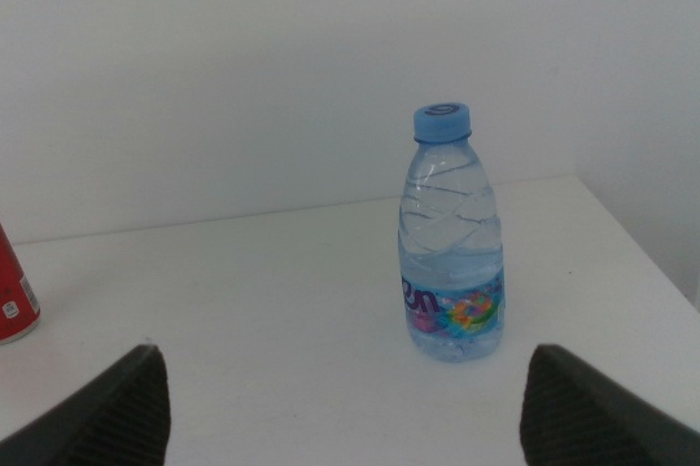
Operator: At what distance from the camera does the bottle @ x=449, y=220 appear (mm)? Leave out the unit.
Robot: 330
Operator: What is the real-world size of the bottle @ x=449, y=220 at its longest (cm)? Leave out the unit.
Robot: 16.0
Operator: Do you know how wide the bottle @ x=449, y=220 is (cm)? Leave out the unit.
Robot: 5.9
